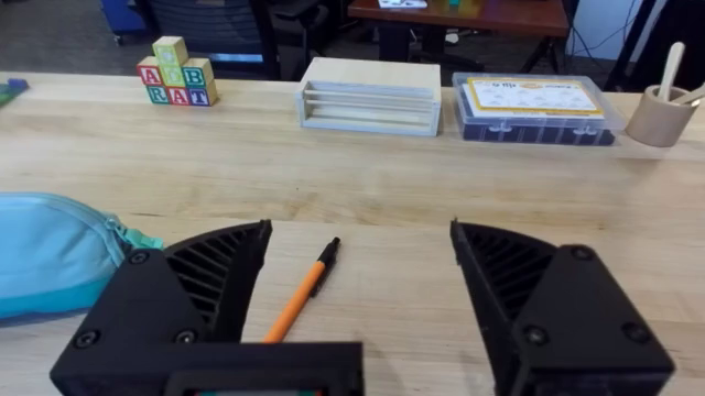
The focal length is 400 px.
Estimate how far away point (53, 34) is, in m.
3.203
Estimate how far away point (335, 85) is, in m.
0.528
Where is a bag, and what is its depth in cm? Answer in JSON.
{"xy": [55, 253], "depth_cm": 30.3}
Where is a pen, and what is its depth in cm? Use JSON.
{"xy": [300, 292], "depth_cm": 33.1}
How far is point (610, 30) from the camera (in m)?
2.516
